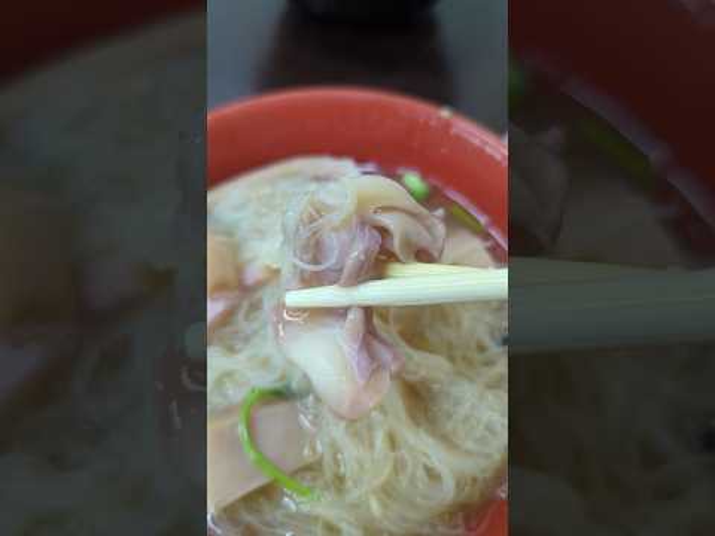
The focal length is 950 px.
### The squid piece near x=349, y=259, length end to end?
0.054 m

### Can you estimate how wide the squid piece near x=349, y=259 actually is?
0.034 m

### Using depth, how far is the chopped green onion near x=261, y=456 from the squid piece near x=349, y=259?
0.081 m

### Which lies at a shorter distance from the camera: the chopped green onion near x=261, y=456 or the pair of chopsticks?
the pair of chopsticks

